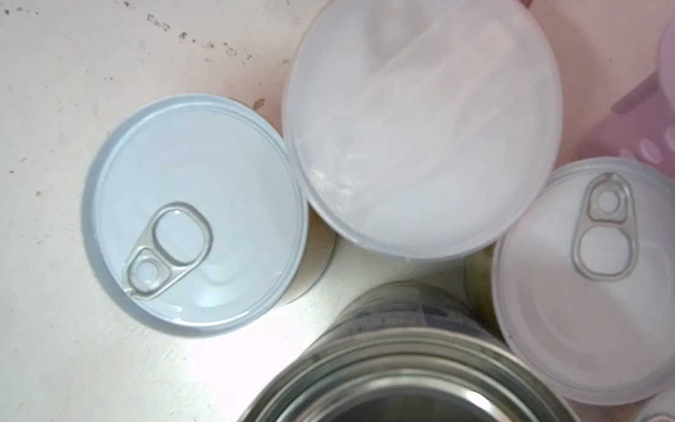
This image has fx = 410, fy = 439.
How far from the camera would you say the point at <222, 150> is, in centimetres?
15.0
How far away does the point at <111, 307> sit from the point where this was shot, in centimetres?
21.8
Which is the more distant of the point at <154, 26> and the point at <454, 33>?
point at <154, 26>
